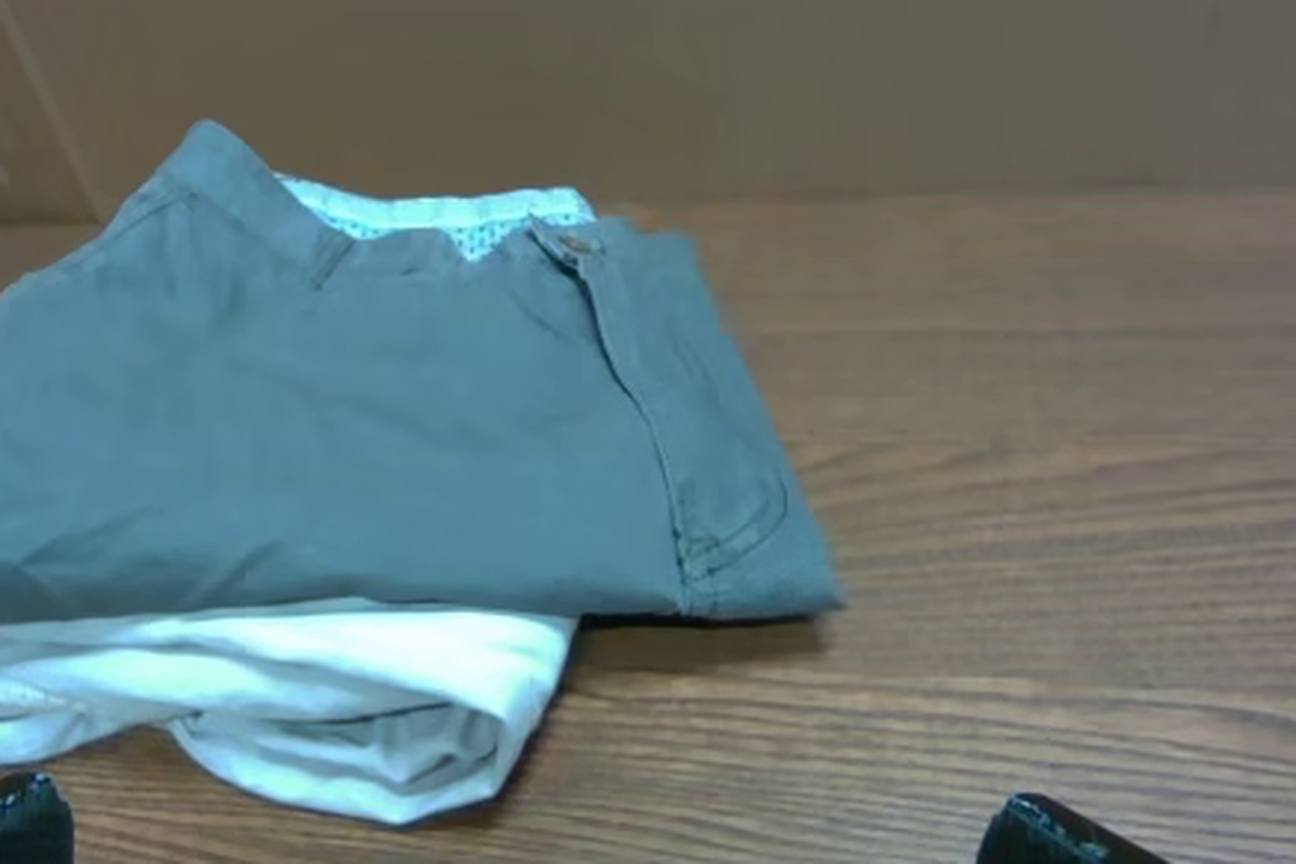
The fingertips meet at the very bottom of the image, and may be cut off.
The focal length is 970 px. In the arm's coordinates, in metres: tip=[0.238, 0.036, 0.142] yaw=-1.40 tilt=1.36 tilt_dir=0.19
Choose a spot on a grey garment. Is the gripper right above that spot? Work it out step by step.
Grey garment: at (356, 400)
Where the gripper would land: below the image
Offset right in the image ≈ -0.069 m
Offset up in the image ≈ 0.225 m
Image right, in the arm's axes = (cos(yaw), sin(yaw)) = (cos(-1.40), sin(-1.40)) = (0.170, -0.985)
Image up, in the arm's axes = (-sin(yaw), cos(yaw)) = (0.985, 0.170)
Move = offset right × image right + offset up × image up = -0.069 × (0.170, -0.985) + 0.225 × (0.985, 0.170) = (0.210, 0.106) m
Target = tip + move = (0.238, 0.036) + (0.210, 0.106) = (0.448, 0.142) m
Length of the move = √(0.210² + 0.106²) = 0.235 m
Lined up (within 0.02 m)? 0.235 ≥ 0.02, so no
